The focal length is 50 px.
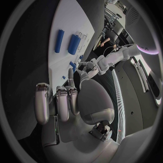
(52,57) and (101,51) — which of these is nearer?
(52,57)

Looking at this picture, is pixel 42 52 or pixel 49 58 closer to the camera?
pixel 42 52

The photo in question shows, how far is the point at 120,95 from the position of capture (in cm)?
161.5

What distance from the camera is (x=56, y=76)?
0.573 ft

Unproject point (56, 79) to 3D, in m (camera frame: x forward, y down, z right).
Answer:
(0.186, -0.006, -0.103)

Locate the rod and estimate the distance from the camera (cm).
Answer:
(59, 40), 9.2 cm

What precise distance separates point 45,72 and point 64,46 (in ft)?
0.312

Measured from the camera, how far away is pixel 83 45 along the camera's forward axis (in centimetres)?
26.5

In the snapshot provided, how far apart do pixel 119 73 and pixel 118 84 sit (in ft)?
1.867

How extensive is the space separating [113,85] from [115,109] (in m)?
1.094

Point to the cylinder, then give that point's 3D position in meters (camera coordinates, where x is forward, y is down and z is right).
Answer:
(74,44), at (0.140, -0.104, -0.021)

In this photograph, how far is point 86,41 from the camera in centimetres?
27.0

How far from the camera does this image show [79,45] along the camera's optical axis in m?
0.193

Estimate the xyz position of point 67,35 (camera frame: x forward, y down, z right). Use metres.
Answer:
(0.117, -0.117, -0.041)

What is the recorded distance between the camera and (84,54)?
0.486 metres

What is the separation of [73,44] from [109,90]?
1.901 meters

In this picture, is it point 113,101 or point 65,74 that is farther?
point 113,101

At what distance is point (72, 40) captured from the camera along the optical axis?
0.134 meters

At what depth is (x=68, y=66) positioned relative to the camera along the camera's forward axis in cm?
23.9
